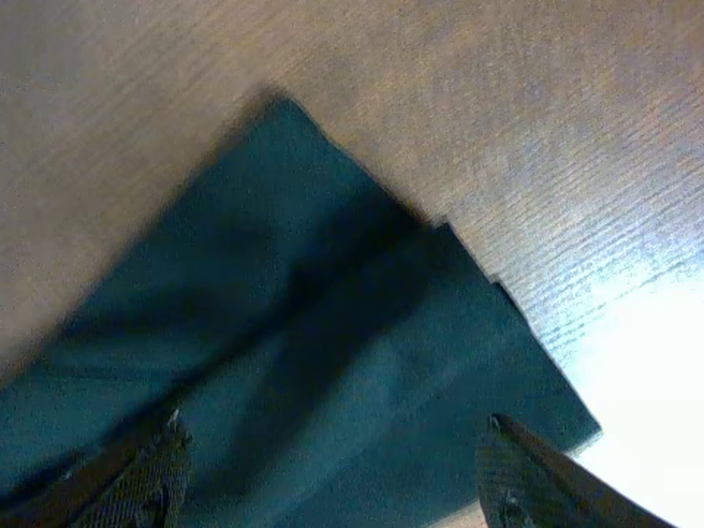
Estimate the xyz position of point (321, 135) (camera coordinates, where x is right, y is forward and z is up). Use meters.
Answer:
(-0.011, 0.176, 0.048)

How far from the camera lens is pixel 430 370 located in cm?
18.1

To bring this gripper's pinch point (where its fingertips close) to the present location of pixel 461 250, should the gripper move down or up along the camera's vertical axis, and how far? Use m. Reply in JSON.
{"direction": "up", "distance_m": 0.040}

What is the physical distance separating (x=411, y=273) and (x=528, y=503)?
107mm

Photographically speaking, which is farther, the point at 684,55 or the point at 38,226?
the point at 38,226

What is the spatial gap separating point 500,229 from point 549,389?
0.208ft

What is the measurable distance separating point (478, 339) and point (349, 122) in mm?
94

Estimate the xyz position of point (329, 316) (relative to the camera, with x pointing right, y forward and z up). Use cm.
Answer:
(-0.9, 18.3, -2.0)

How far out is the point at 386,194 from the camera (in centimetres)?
17.8

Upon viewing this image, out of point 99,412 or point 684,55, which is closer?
point 684,55

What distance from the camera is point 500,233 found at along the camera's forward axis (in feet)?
0.580

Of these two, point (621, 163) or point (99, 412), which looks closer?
point (621, 163)

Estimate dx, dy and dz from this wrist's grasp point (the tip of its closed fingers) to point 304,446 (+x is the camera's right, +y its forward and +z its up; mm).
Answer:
(-15, 92, -37)

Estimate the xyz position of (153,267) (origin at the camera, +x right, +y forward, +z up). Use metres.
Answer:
(-0.080, 0.188, -0.001)

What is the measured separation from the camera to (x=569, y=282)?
0.177m

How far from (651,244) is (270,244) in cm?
13.9

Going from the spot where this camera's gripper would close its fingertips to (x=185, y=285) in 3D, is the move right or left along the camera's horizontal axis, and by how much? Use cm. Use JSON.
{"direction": "left", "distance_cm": 6.2}

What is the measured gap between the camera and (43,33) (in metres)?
0.179

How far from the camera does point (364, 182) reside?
0.177m

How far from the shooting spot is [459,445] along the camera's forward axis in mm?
187

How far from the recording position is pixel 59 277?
0.192 metres

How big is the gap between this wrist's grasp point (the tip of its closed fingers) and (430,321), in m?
0.090

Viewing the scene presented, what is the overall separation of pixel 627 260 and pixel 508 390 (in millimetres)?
64

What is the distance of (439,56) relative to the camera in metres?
0.171

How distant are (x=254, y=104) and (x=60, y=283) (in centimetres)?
10.9
